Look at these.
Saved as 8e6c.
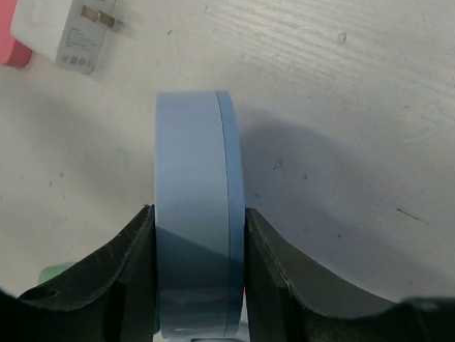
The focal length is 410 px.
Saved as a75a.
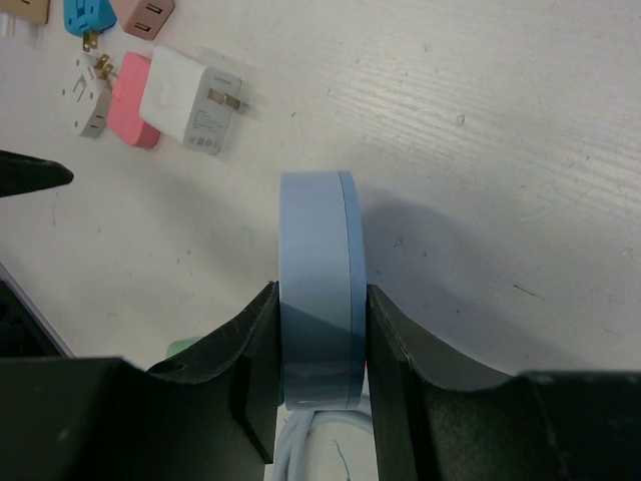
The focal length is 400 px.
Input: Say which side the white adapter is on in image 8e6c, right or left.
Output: left
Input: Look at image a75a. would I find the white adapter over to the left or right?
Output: left
